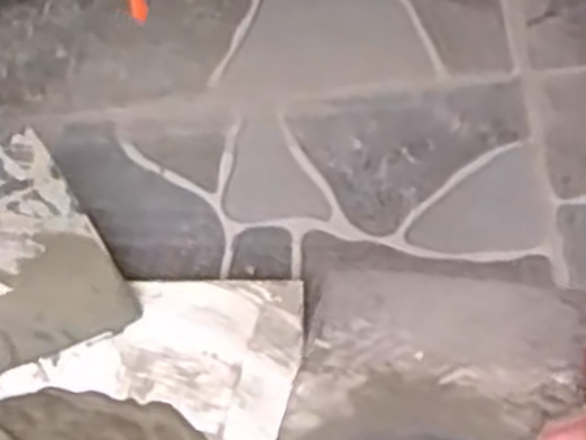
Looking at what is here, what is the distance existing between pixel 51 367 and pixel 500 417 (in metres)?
0.216

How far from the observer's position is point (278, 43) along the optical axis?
48.0cm

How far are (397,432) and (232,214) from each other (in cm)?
19.0

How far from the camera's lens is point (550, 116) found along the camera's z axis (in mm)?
470

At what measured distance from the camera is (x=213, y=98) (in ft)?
1.539

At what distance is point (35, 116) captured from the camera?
18.11 inches

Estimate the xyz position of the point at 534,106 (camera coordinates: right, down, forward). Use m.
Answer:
(0.113, -0.053, 0.471)

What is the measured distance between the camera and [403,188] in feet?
1.491

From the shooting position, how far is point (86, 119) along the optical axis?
1.515 feet

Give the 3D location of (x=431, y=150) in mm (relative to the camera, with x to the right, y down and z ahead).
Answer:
(64, -32, 462)

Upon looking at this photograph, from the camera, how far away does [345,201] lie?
17.86 inches

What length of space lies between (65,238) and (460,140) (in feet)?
0.614

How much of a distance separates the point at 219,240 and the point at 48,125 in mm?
97

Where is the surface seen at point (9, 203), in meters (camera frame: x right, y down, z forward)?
(-0.116, -0.007, 0.401)

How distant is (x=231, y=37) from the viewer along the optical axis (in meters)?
0.479

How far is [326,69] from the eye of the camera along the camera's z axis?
0.476 m
